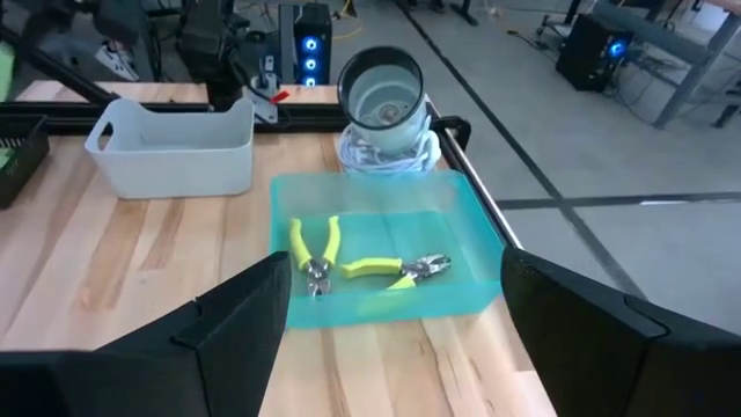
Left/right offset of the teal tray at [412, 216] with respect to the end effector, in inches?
Maybe 2.0 inches right.
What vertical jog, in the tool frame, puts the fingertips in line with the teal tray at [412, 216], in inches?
Shift 5.7 inches down.
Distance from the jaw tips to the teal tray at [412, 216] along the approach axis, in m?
0.399 meters in the pointing direction.
